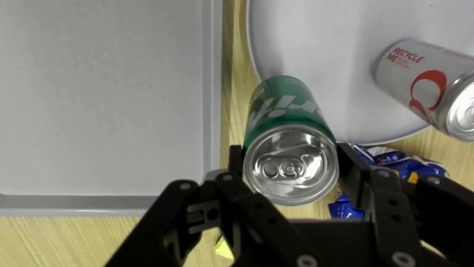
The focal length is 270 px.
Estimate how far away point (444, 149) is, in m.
0.329
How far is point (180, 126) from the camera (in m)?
0.297
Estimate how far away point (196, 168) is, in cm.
32.1
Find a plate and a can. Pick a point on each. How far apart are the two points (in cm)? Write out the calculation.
Plate: at (318, 40), depth ~ 26.3 cm
Can: at (290, 171), depth ~ 15.1 cm
Gap across the image ~ 12.1 cm
Depth gap = 26.3 - 15.1 = 11.2 cm
Total distance = sqrt(gap across the image**2 + depth gap**2) = sqrt(12.1**2 + 11.2**2) = 16.5 cm
